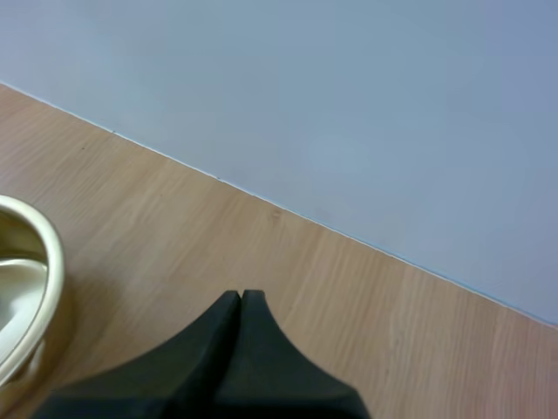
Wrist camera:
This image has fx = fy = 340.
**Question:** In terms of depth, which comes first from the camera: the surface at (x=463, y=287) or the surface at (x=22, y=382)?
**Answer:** surface at (x=22, y=382)

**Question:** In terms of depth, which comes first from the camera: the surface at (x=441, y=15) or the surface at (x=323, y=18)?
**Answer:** surface at (x=441, y=15)

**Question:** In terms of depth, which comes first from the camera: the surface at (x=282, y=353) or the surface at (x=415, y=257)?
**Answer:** surface at (x=282, y=353)

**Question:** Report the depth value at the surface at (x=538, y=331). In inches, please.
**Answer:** 11.1

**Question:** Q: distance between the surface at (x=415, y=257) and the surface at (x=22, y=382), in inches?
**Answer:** 11.9

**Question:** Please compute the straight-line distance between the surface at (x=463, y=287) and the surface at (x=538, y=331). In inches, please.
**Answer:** 2.6

